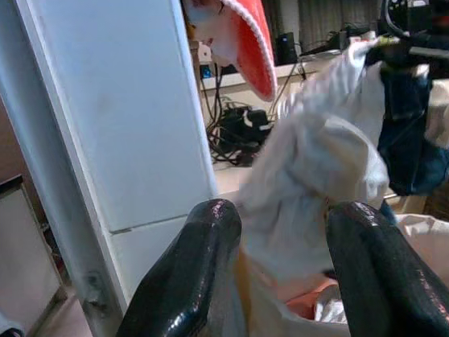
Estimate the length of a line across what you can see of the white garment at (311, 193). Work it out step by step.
True size ≈ 26.0 cm
Endpoints: (269, 275), (378, 67)
Size in the image = sqrt((378 - 269)^2 + (275 - 67)^2) = 235 px
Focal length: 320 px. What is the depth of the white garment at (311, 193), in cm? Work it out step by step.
Depth = focal length * true size / size in the image = 320 * 26.0 / 235 = 35.4 cm
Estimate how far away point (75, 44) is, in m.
0.312
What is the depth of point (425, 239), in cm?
57.4
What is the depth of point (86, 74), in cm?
31.9
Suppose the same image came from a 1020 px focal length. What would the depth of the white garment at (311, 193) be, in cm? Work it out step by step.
Depth = focal length * true size / size in the image = 1020 * 26.0 / 235 = 112.9 cm
